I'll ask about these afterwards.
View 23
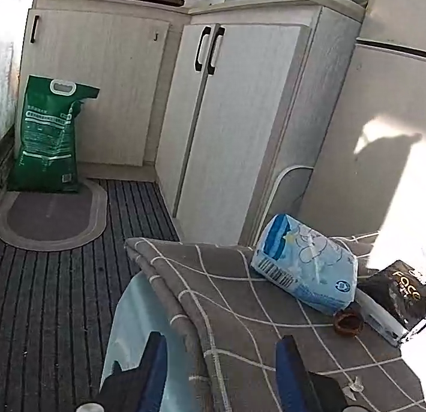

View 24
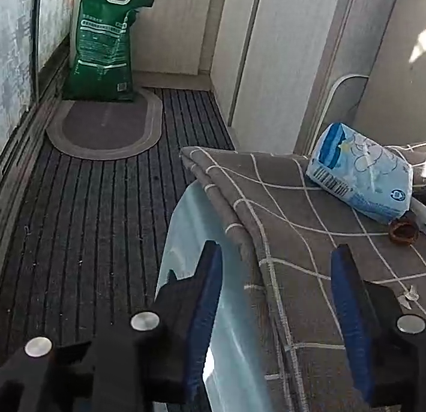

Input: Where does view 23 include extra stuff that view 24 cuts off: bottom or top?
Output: top
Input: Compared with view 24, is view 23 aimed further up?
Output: yes
